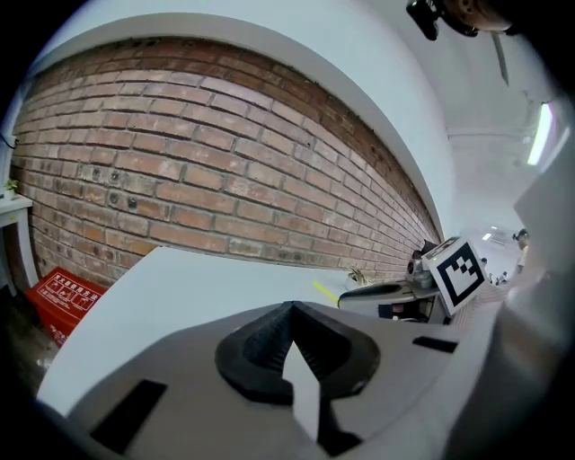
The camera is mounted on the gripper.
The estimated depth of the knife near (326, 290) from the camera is 0.38m.
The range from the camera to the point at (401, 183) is 0.71m.
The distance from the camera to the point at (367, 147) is 0.53m.
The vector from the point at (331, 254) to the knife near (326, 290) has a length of 0.22m.
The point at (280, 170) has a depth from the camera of 0.40m.
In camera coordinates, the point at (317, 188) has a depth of 0.47m.
